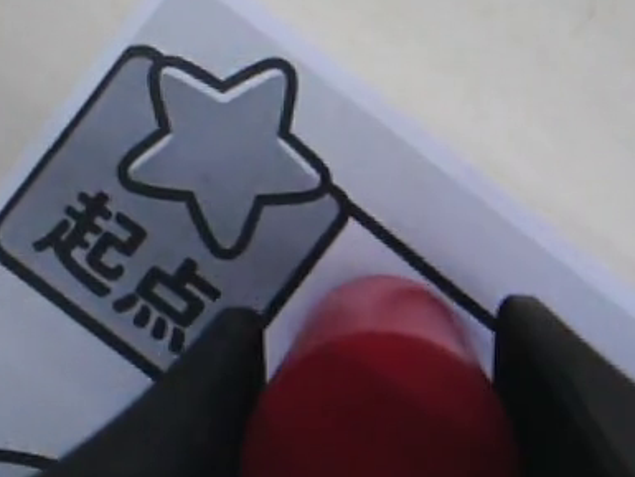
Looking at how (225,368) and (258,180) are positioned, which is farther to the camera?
(258,180)

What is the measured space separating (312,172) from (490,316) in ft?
0.14

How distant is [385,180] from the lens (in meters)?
0.15

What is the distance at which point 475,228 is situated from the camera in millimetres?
153

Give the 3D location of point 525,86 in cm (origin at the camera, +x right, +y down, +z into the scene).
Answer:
(3.9, -2.8, 15.0)

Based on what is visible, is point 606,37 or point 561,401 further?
point 606,37

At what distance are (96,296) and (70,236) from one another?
1.2cm

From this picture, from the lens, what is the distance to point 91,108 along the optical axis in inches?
6.08

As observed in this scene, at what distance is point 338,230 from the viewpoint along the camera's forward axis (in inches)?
6.08

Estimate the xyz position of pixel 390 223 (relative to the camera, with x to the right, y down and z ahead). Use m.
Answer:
(0.014, -0.003, 0.154)

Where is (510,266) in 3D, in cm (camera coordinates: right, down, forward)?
(3.6, 0.5, 15.3)

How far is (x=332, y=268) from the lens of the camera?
6.11 inches

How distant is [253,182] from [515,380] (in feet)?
0.23

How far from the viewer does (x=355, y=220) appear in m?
0.15

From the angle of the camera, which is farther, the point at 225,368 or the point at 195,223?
the point at 195,223

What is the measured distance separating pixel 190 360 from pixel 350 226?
0.06 metres

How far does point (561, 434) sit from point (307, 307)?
0.07 meters

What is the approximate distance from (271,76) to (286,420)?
78 mm

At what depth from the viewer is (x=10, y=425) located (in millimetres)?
161

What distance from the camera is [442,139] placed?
0.497ft

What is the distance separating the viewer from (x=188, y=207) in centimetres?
15.5
